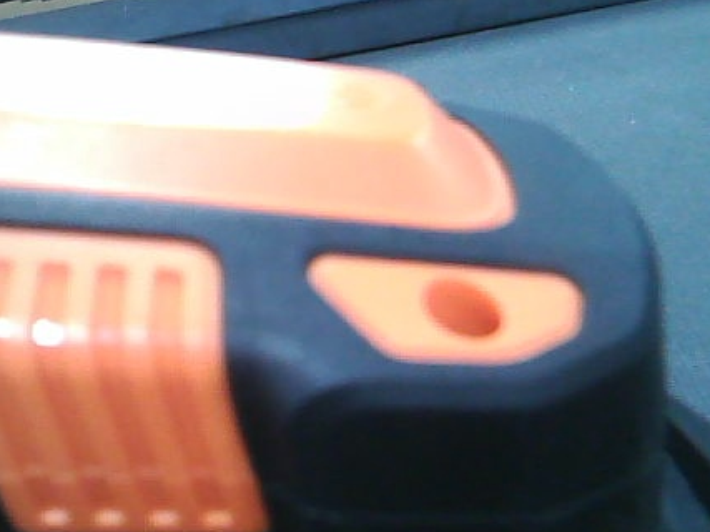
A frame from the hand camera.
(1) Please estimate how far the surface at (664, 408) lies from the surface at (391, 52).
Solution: ~61.1 cm
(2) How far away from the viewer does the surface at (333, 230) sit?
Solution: ~6.7 cm
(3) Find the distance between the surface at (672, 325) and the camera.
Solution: ~31.5 cm
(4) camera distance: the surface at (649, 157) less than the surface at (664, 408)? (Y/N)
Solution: N
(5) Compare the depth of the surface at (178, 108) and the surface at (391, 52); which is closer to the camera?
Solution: The surface at (178, 108)
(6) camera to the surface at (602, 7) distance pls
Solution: ~64.3 cm
